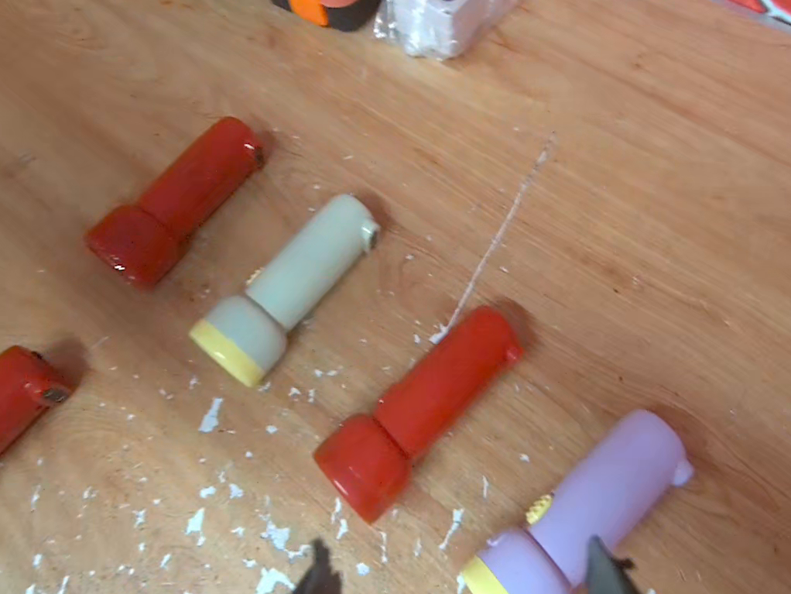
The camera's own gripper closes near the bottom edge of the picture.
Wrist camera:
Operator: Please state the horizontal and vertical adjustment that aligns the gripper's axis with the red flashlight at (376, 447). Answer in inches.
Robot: left: 1.7 in, down: 3.6 in
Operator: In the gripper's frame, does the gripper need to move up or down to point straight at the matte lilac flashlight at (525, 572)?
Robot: down
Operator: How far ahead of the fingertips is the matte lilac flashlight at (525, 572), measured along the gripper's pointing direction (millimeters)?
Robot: roughly 91 mm
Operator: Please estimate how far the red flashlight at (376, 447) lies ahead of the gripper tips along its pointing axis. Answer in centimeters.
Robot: roughly 13.6 cm
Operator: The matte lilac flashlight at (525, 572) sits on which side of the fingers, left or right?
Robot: right
